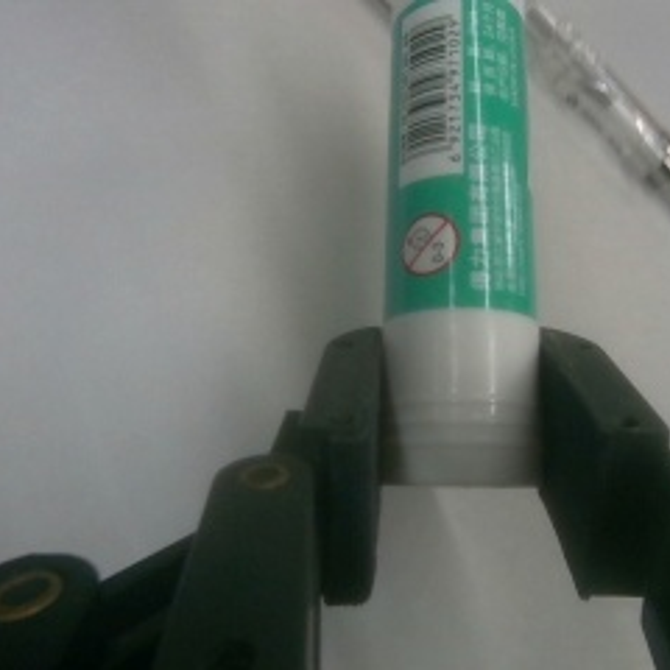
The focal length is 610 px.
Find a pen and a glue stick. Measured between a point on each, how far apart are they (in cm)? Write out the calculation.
Pen: pixel (584, 82), depth ≈ 17.9 cm
Glue stick: pixel (459, 286), depth ≈ 7.9 cm
Difference in the image plane ≈ 8.3 cm
Depth difference = 17.9 − 7.9 = 10.0 cm
Straight-line distance = √(difference in the image plane² + depth difference²) = √(8.3² + 10.0²) = 13.0 cm
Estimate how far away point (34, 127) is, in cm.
12.2
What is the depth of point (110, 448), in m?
0.113
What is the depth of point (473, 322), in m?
0.078
